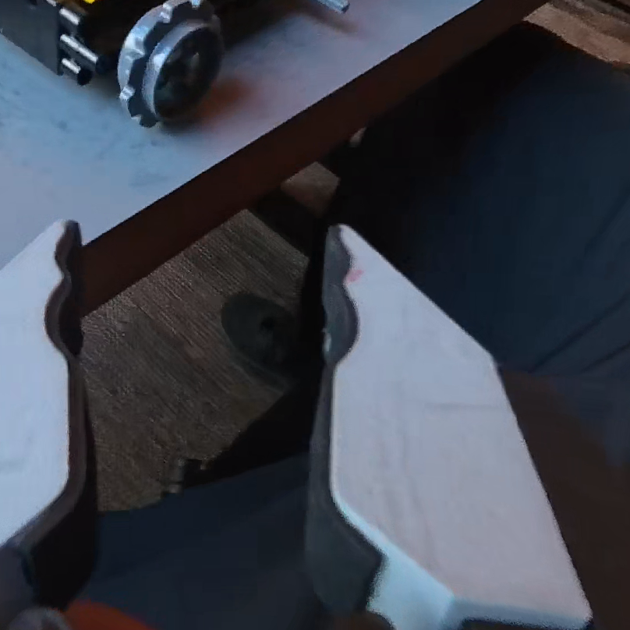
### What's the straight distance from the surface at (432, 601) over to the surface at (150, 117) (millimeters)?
My estimate is 158 millimetres.

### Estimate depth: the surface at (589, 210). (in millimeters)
Estimated at 372 millimetres.

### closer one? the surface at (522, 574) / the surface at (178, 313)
The surface at (522, 574) is closer to the camera.

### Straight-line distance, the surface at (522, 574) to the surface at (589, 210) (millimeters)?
Approximately 335 millimetres.

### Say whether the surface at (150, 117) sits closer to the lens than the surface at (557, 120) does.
Yes

